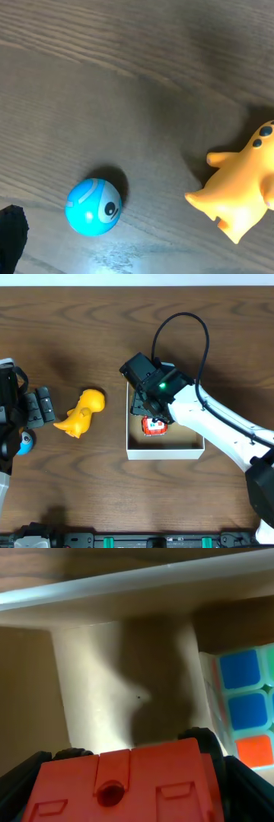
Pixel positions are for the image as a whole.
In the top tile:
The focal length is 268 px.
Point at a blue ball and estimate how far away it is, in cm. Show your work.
Pixel: (94, 206)
Edges: (73, 227), (114, 186)
Apparent size = sqrt((114 - 73)**2 + (227 - 186)**2) = 58 px
Real size ~ 5.7 cm
Depth = focal length * real size / apparent size = 268 * 5.7 / 58 = 26.3 cm
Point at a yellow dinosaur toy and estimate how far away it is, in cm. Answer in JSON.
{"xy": [257, 176], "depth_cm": 25.8}
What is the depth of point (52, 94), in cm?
34.7
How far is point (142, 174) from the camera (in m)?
0.32
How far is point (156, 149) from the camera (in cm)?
32.8
